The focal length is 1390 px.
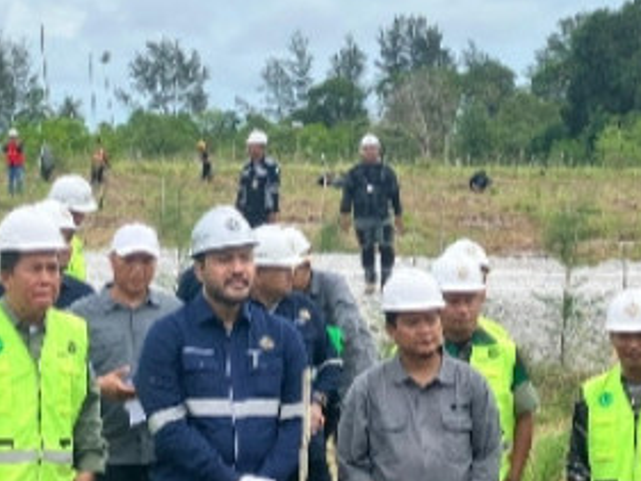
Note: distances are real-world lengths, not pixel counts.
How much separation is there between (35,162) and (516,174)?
1121 centimetres

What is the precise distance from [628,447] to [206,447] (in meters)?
1.47

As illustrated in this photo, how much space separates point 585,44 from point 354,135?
35.9 ft

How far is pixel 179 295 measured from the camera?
625 cm

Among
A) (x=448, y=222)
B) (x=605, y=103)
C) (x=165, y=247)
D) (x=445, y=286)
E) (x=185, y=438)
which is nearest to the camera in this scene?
(x=185, y=438)

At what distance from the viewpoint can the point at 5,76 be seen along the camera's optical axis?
220 feet

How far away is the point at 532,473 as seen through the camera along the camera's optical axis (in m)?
7.64

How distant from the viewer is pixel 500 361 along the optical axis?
203 inches

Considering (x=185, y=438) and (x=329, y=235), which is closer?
(x=185, y=438)

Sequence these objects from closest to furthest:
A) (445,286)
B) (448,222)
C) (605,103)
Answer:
(445,286) < (448,222) < (605,103)

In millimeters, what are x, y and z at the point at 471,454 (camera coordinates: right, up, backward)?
(492, -700, -4511)

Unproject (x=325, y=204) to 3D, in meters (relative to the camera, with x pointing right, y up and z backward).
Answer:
(0.08, 0.60, -22.77)

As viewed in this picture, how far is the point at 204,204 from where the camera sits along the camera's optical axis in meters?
22.3

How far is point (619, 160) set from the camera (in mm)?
34626

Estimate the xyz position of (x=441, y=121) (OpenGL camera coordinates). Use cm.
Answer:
(443, 434, -5060)

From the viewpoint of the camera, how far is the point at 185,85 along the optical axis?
3014 inches

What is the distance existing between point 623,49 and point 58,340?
4559 centimetres

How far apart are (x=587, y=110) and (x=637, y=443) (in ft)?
147

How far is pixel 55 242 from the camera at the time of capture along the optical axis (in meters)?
4.34

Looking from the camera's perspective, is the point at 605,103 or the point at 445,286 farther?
the point at 605,103

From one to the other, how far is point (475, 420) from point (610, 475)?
0.58m

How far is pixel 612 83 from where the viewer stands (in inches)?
1880

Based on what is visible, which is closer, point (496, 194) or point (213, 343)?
point (213, 343)
